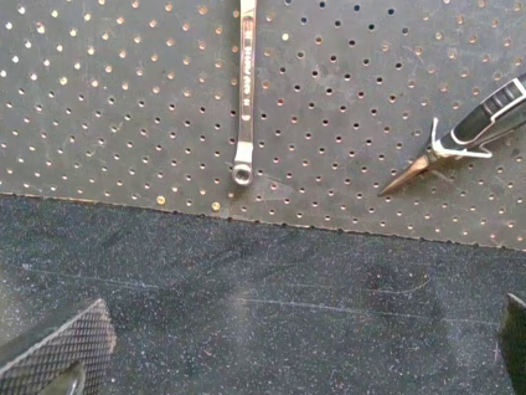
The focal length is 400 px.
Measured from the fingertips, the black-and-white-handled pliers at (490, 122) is 0.239 metres away.
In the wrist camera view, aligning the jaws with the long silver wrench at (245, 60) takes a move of 0.055 metres to the left and 0.012 metres up.
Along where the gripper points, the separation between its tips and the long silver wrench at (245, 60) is 0.245 metres.
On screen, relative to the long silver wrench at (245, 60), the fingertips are lower.
